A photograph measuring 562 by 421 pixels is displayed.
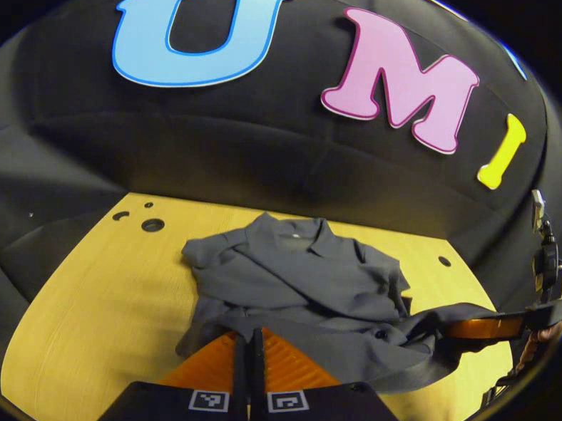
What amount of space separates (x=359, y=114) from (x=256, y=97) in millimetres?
193

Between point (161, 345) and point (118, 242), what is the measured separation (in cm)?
28.0

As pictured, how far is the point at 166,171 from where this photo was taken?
482 millimetres

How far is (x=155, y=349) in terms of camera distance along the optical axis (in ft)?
0.71

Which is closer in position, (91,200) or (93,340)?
(93,340)

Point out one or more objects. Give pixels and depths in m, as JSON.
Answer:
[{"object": "yellow table", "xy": [94, 318], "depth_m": 0.219}, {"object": "grey shirt", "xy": [304, 283], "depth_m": 0.332}]

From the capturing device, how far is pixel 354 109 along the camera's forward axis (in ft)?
1.23

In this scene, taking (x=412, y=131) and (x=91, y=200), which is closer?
(x=412, y=131)

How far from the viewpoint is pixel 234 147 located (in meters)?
0.44

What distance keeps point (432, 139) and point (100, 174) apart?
32.02 inches

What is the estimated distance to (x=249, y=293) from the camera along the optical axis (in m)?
0.31

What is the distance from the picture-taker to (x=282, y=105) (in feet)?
1.24

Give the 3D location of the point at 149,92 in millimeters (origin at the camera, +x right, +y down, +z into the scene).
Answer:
(-236, -264, 328)

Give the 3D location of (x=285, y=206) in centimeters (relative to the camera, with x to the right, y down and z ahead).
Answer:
(1.2, -1.1, 57.9)

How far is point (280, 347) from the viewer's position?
10.6cm

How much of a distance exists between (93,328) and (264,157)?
0.47 m

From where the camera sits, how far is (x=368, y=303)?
324mm

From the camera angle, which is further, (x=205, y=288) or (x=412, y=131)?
(x=412, y=131)
